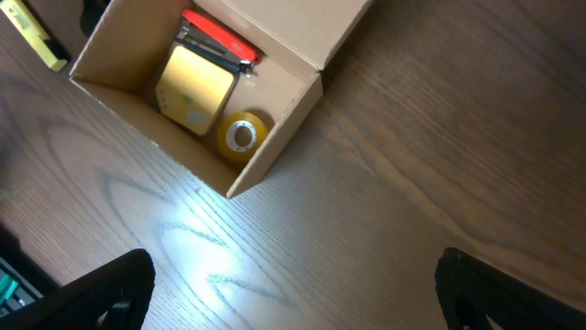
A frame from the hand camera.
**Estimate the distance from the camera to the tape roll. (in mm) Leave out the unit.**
335

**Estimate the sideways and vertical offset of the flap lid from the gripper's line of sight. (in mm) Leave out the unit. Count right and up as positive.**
(14, 74)

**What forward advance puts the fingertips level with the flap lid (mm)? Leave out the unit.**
190

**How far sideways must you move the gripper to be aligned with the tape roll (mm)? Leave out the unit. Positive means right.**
-55

